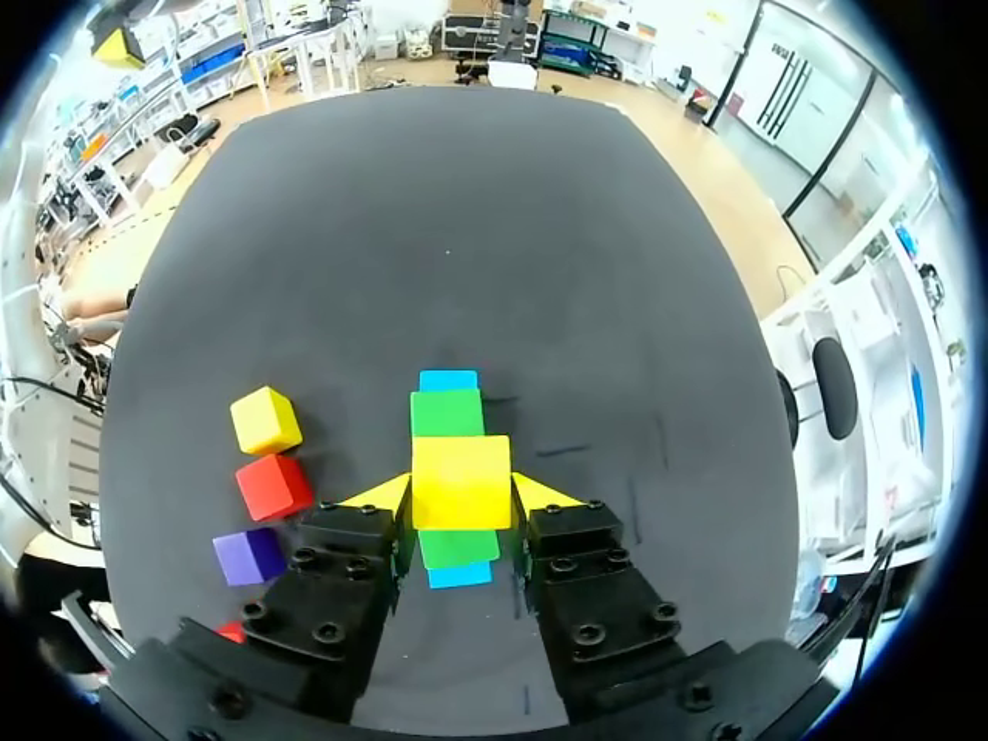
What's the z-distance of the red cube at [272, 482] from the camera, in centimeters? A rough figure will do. 14
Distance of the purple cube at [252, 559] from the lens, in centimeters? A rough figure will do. 12
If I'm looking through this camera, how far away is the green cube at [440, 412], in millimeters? 133
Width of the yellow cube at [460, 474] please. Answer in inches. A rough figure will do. 1
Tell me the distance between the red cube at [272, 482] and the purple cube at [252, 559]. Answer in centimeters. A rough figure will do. 5
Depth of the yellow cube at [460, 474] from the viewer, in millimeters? 95
